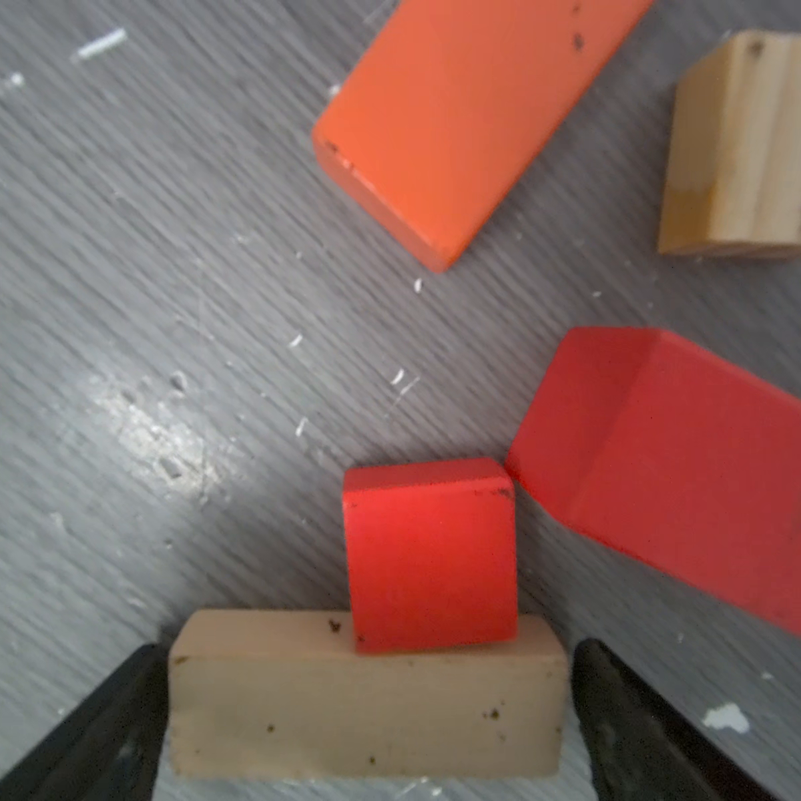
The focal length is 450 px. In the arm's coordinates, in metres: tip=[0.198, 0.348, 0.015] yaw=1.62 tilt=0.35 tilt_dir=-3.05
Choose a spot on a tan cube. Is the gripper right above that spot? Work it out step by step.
Tan cube: at (788, 107)
Going straight down, the gripper lands at: (382, 657)
Offset right in the picture ≈ 0.064 m
Offset up in the picture ≈ 0.095 m
Picture right, in the arm's axes = (cos(yaw), sin(yaw)) = (cos(1.62), sin(1.62)) = (-0.049, 0.999)
Picture up, in the arm's axes = (-sin(yaw), cos(yaw)) = (-0.999, -0.049)
Move = offset right · picture right + offset up · picture up = 0.064 · (-0.049, 0.999) + 0.095 · (-0.999, -0.049) = (-0.098, 0.059) m
Target = tip + move = (0.198, 0.348) + (-0.098, 0.059) = (0.100, 0.407) m
Length of the move = √((-0.098)² + 0.059²) = 0.114 m
Lined up (within 0.02 m)? 0.114 ≥ 0.02, so no
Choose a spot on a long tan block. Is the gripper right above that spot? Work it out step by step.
Long tan block: at (285, 707)
Going straight down, the gripper lands at: (382, 657)
Offset right in the picture ≈ -0.017 m
Offset up in the picture ≈ 0.000 m
Picture right, in the arm's axes = (cos(yaw), sin(yaw)) = (cos(1.62), sin(1.62)) = (-0.049, 0.999)
Picture up, in the arm's axes = (-sin(yaw), cos(yaw)) = (-0.999, -0.049)
Move = offset right · picture right + offset up · picture up = -0.017 · (-0.049, 0.999) + 0.000 · (-0.999, -0.049) = (0.001, -0.017) m
Target = tip + move = (0.198, 0.348) + (0.001, -0.017) = (0.199, 0.331) m
Length of the move = √(0.001² + (-0.017)²) = 0.017 m
Lined up (within 0.02 m)? 0.017 < 0.02, so yes
